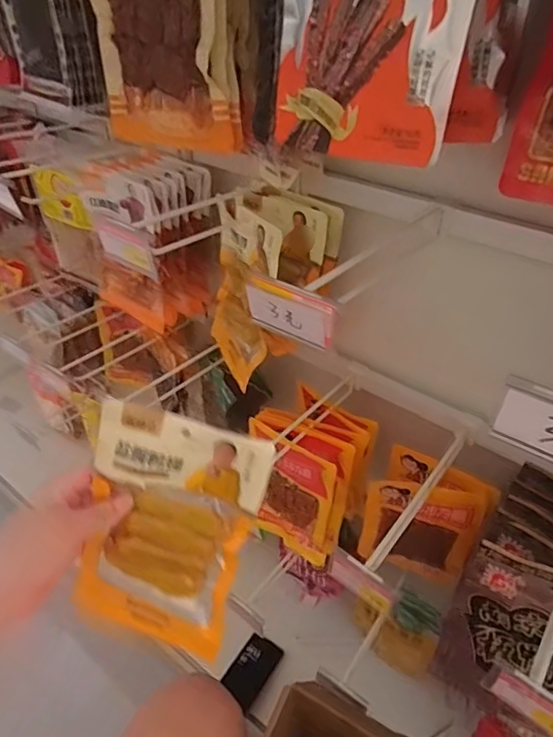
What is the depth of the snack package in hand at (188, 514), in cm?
46.4
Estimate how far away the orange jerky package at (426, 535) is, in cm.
71.4
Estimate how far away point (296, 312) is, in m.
0.385
